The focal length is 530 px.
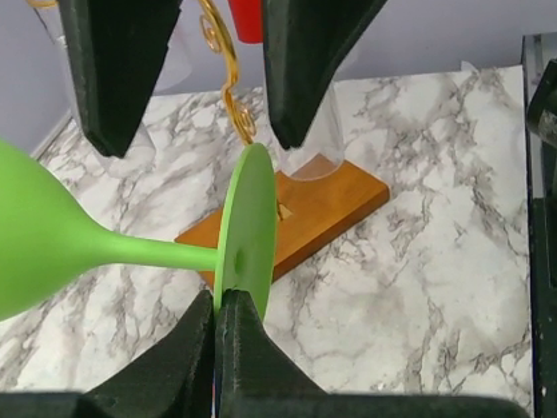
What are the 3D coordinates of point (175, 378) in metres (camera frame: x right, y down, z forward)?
(-0.016, 0.027, 0.082)

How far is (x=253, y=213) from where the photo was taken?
16.4 cm

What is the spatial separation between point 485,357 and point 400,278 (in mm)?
106

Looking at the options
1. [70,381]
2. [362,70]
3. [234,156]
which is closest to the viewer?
[70,381]

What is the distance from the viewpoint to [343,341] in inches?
18.14

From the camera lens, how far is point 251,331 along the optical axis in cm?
10.8

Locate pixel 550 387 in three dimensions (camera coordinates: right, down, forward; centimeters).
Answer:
(20.3, 13.4, 39.3)

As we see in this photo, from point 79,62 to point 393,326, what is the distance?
1.258ft

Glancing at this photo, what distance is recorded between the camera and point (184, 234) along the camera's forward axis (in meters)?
0.583

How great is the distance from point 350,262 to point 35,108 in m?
0.644

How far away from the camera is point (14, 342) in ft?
1.816

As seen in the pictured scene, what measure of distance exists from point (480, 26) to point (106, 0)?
67.9 cm

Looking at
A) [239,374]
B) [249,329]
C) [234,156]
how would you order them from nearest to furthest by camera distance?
[239,374] → [249,329] → [234,156]

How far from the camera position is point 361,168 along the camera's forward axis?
623mm

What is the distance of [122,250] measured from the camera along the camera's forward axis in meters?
0.166

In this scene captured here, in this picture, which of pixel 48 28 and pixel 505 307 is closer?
pixel 505 307

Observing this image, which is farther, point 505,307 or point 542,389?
point 505,307

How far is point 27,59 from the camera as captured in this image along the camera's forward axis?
2.835 ft

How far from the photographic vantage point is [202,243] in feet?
1.847

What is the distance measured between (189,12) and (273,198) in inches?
28.07

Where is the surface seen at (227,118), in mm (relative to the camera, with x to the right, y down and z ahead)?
(-76, -133, 776)

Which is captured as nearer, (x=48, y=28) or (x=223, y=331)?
(x=223, y=331)

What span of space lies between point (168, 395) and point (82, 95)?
0.097 metres
